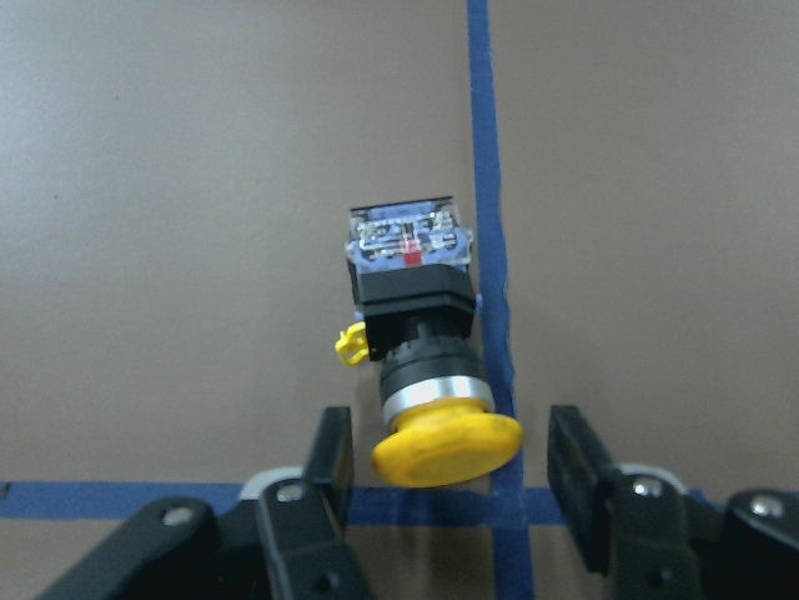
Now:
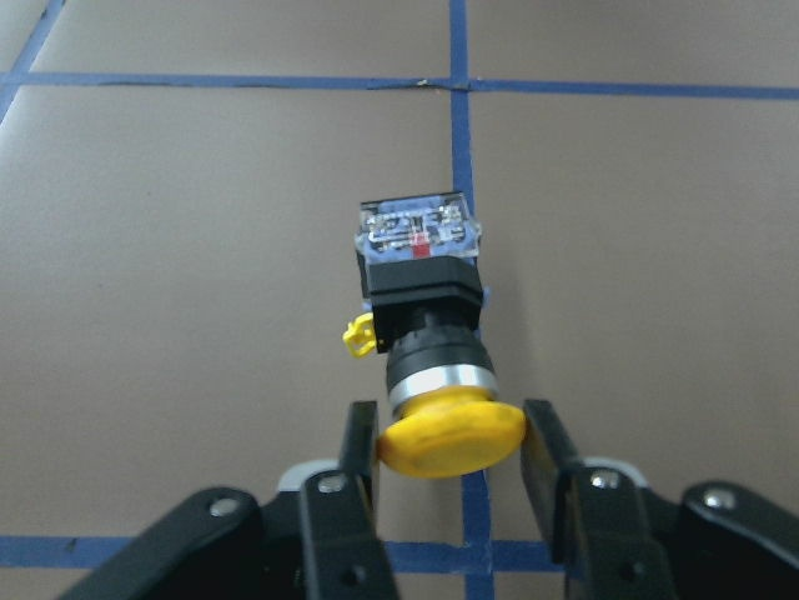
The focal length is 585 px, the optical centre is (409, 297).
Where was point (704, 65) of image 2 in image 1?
out of view
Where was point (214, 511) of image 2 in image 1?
on the gripper
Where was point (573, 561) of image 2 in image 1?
on the gripper
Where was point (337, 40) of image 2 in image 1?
out of view
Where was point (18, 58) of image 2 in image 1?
out of view
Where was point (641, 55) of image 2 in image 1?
out of view
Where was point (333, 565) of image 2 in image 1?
on the gripper
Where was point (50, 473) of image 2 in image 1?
out of view
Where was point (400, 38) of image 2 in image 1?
out of view
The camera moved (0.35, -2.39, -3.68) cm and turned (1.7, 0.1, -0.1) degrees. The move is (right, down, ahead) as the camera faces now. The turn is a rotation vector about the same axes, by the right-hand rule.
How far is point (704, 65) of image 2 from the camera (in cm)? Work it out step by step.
Same point in image 1: out of view, so can't triangulate
Depth by eye ≈ 32.0 cm
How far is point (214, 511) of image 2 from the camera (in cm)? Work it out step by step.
Same point in image 1: it moves with the camera, so can't triangulate
Depth by eye ≈ 10.5 cm
